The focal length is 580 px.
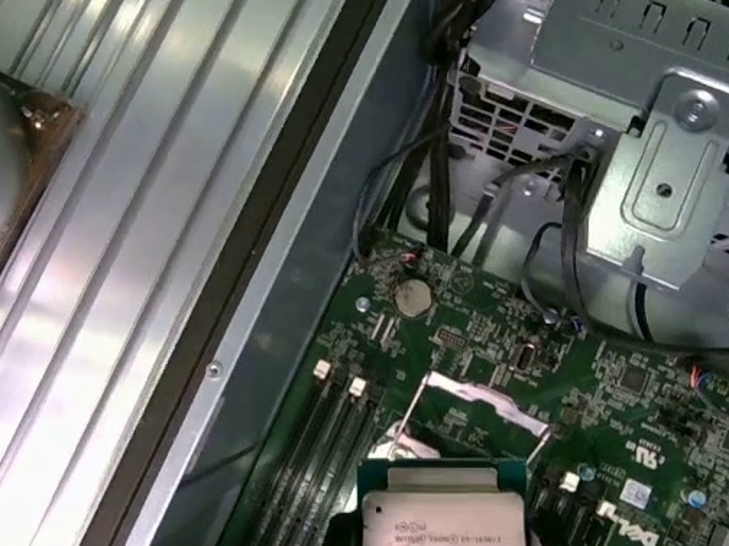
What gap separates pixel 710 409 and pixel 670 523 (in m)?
0.063

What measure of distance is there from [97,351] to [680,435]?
0.330 metres

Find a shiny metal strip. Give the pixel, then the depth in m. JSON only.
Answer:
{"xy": [493, 400], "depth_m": 0.302}

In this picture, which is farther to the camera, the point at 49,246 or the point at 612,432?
the point at 49,246

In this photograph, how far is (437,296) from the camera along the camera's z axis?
31.0 centimetres

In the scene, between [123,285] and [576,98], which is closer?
[576,98]

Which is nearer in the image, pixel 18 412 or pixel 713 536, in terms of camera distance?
pixel 713 536

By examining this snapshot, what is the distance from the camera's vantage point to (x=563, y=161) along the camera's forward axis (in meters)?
0.254

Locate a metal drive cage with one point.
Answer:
[666,136]

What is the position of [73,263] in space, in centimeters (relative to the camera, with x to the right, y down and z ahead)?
(-17.6, -0.6, 34.7)

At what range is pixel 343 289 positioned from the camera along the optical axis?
309 millimetres

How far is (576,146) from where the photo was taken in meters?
0.249

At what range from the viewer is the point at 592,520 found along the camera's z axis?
0.293 meters

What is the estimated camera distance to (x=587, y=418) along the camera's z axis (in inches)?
11.75

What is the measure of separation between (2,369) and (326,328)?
7.93 inches

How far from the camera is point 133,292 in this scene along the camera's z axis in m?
0.344

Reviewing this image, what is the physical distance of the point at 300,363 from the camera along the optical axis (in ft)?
1.010

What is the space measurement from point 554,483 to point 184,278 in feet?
0.780

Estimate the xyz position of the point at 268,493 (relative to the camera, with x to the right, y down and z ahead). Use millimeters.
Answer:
(-51, 118, 306)
